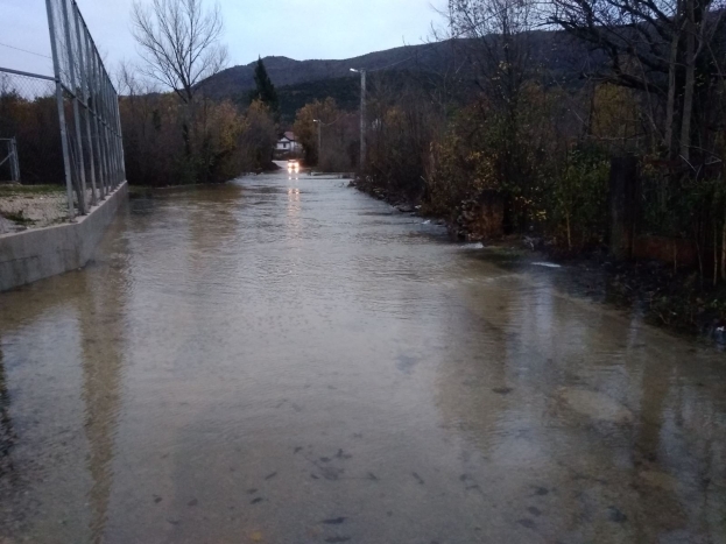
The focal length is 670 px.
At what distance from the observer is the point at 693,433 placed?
371 cm

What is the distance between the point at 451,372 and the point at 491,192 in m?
6.89

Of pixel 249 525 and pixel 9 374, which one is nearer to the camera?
pixel 249 525

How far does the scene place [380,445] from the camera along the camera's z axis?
3.57 meters

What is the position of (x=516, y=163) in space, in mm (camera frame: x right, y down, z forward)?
(2564, -1806, 11227)

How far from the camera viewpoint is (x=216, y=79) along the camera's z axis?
41.4 metres

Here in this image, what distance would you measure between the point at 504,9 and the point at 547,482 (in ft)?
33.4

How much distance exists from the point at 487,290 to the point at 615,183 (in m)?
2.28

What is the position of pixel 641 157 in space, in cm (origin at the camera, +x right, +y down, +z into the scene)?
(345, -141, 834)

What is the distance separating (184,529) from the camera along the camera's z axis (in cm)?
282

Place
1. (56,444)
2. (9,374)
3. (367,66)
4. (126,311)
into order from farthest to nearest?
(367,66)
(126,311)
(9,374)
(56,444)

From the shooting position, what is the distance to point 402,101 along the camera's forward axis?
2173 cm

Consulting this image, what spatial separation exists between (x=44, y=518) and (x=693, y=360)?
432cm

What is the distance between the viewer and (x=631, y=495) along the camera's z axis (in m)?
3.06

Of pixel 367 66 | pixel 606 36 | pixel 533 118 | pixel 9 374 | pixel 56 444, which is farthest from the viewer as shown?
pixel 367 66

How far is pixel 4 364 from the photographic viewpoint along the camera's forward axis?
15.9 feet

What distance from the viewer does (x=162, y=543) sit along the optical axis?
107 inches

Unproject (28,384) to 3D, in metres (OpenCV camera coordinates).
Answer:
(-2.20, 0.74, 4.44)

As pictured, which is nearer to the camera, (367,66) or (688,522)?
(688,522)

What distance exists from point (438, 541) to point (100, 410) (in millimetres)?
2284

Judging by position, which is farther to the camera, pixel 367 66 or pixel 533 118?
pixel 367 66

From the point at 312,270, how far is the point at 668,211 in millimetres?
4242

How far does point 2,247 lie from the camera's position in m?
6.96
